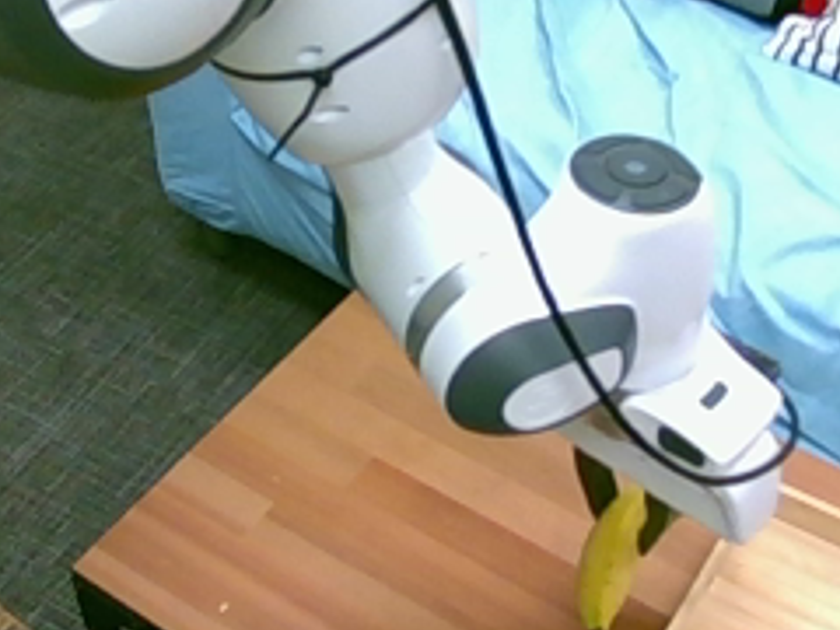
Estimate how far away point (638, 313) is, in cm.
74.0
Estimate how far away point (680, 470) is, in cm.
86.9
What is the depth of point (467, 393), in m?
0.742
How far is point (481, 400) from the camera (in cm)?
73.5
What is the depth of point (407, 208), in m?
0.775
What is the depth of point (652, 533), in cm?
96.0
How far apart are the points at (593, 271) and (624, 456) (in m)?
0.216
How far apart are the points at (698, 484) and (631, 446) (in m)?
0.051
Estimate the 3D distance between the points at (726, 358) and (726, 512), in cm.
9.7
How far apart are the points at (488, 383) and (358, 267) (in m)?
0.114
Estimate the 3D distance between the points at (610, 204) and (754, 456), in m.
0.203
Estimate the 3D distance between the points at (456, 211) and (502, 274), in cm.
5.9
